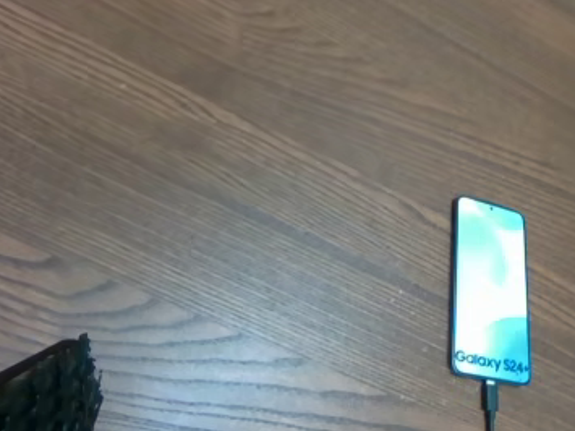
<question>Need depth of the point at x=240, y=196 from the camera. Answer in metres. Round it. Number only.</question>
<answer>0.41</answer>
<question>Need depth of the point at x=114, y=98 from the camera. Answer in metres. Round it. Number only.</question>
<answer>0.41</answer>
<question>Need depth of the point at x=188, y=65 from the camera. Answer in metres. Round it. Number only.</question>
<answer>0.44</answer>
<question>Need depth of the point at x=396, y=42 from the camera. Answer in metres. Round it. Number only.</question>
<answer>0.52</answer>
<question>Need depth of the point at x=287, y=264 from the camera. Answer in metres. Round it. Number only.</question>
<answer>0.41</answer>
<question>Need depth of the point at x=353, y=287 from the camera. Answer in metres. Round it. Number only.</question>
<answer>0.42</answer>
